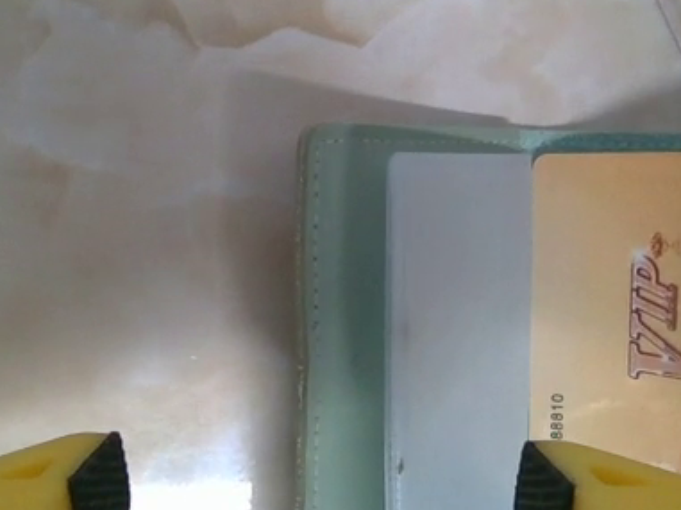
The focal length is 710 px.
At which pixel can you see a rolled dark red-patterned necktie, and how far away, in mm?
This image doesn't seem to have a rolled dark red-patterned necktie in it.

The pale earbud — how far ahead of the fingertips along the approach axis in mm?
This image doesn't seem to have a pale earbud in it.

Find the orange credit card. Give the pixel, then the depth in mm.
<651, 299>, 153 mm

